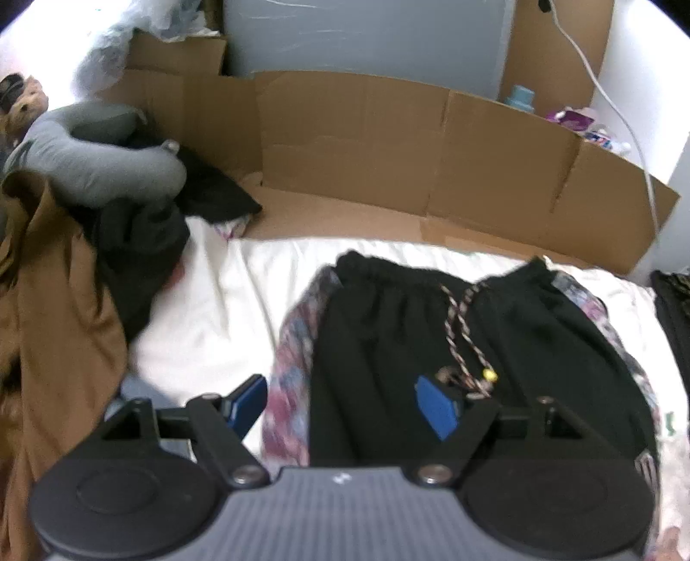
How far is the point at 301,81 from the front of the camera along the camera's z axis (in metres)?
0.382

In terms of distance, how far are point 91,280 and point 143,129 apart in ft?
1.109

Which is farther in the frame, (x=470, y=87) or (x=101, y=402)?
(x=470, y=87)

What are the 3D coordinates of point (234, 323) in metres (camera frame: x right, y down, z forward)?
(-0.115, 0.022, 0.319)

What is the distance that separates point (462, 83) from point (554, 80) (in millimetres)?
348

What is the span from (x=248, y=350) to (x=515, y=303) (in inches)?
11.63

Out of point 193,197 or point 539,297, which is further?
point 193,197

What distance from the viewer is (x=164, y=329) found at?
297mm

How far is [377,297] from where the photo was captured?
330 millimetres

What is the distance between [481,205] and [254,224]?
0.364m

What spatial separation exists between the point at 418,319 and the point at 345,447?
0.152 m

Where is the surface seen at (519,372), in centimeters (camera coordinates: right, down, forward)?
(17.4, 6.9, 27.5)

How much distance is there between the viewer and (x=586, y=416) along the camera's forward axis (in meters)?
0.250

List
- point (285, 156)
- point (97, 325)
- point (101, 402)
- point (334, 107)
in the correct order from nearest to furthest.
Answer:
point (101, 402), point (97, 325), point (334, 107), point (285, 156)

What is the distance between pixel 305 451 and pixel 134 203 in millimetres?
331

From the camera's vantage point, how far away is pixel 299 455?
21.2 centimetres

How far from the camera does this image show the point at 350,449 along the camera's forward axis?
23.1 centimetres

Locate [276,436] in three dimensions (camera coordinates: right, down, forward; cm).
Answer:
(-5.1, 10.1, 21.9)

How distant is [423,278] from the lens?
13.34 inches

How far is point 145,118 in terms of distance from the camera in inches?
15.89

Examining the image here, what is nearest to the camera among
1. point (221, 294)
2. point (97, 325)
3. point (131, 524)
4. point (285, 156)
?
point (131, 524)

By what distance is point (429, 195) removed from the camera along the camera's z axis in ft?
1.556
